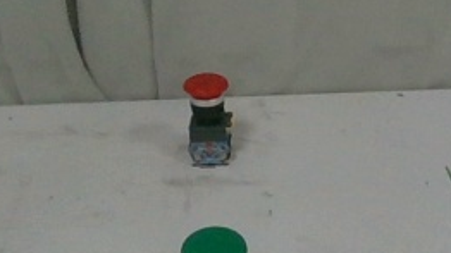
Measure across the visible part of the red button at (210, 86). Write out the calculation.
Physical size ≈ 3.6 cm
Endpoints: (185, 86), (228, 86)
Size in pixels = 228 − 185 = 43 px
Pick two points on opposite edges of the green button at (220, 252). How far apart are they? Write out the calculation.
Physical size ≈ 3.8 cm
Endpoints: (181, 252), (247, 252)
Size in pixels = 247 − 181 = 66 px
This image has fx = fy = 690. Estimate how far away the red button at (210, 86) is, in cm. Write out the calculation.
Depth = focal length × physical size ÷ size in pixels = 690 × 3.6 ÷ 43 = 57.8 cm
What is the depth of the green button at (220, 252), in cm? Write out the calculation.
Depth = focal length × physical size ÷ size in pixels = 690 × 3.8 ÷ 66 = 39.7 cm
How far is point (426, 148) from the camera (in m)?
0.624
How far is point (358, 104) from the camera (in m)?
0.695
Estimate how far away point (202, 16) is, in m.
0.649
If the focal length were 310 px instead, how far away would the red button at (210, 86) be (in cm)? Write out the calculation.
Depth = focal length × physical size ÷ size in pixels = 310 × 3.6 ÷ 43 = 26.0 cm
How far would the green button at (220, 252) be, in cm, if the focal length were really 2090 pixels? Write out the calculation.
Depth = focal length × physical size ÷ size in pixels = 2090 × 3.8 ÷ 66 = 120.3 cm
